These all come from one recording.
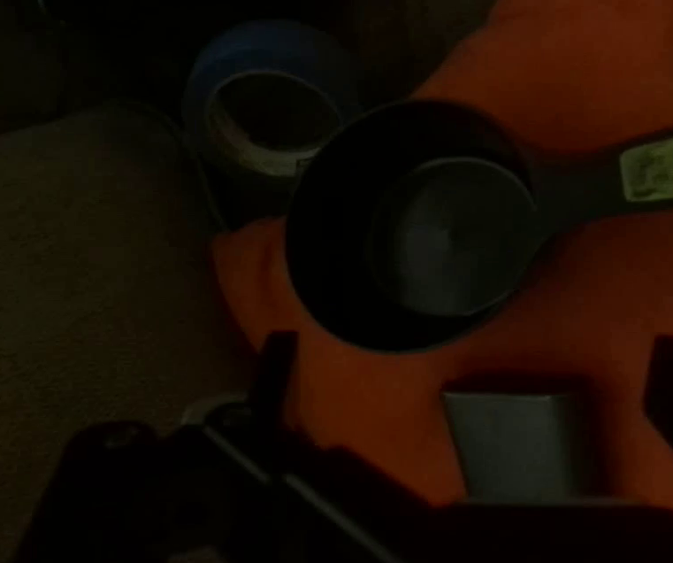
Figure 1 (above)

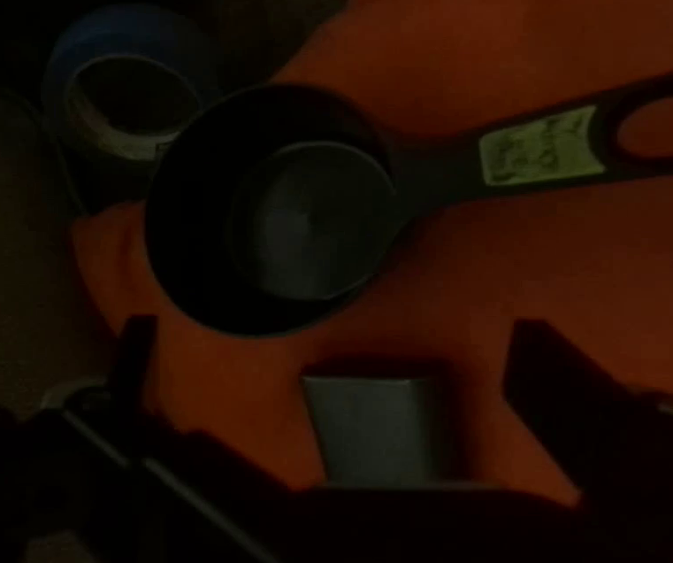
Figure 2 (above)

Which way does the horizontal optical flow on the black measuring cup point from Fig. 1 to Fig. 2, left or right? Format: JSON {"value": "left"}
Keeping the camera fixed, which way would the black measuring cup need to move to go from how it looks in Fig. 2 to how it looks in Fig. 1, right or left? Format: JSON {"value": "right"}
